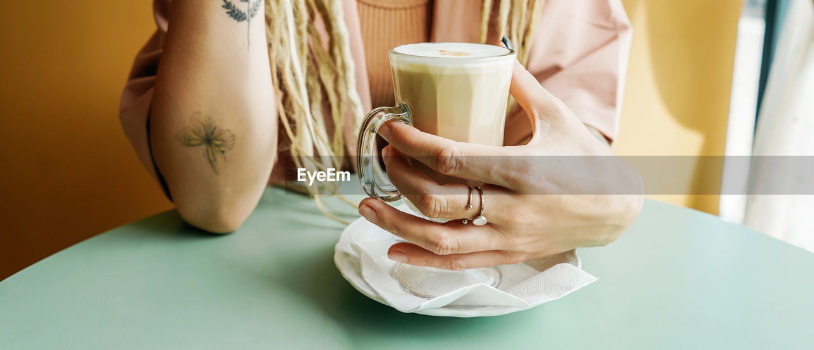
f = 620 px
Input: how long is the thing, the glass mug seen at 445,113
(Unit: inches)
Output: 6.1 inches
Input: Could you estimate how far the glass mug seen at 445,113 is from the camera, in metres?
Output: 0.379 metres
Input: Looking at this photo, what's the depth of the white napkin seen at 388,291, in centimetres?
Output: 35.2 centimetres
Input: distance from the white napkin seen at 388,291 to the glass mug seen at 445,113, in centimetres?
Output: 11.2 centimetres
